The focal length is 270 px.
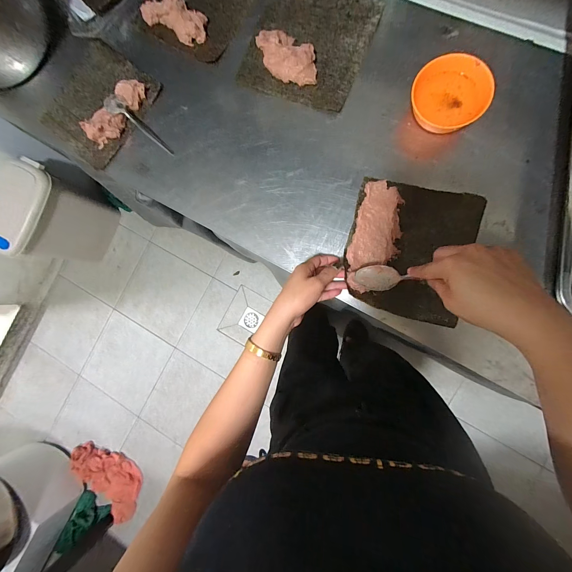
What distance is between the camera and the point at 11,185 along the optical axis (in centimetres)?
117.3

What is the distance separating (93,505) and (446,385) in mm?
1829

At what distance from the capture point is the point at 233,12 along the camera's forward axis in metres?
0.491

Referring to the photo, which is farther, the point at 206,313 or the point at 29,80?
the point at 206,313

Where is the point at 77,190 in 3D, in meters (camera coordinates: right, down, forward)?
(-1.022, -0.466, 1.340)

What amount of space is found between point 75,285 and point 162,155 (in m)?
1.318

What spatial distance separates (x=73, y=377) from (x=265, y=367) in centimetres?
166.1

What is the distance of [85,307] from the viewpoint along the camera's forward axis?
1449 mm

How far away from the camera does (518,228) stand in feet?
1.362

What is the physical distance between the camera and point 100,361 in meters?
1.486

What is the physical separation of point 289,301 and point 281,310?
0.052 feet

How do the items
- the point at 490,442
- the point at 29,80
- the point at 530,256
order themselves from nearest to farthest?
1. the point at 530,256
2. the point at 29,80
3. the point at 490,442

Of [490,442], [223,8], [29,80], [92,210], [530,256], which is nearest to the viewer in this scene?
[530,256]

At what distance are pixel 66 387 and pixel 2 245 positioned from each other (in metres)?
0.860

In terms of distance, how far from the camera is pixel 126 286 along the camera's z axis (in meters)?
1.456

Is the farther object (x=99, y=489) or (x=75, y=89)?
(x=99, y=489)

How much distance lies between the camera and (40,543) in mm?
1274

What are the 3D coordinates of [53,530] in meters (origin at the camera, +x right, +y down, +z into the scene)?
(-1.113, 1.169, 1.308)

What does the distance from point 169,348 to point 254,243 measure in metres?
1.129

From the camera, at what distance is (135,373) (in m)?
1.427

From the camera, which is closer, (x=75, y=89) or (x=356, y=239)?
(x=356, y=239)

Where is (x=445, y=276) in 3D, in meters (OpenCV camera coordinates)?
(0.155, -0.009, 0.265)

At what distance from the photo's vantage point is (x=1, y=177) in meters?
1.126
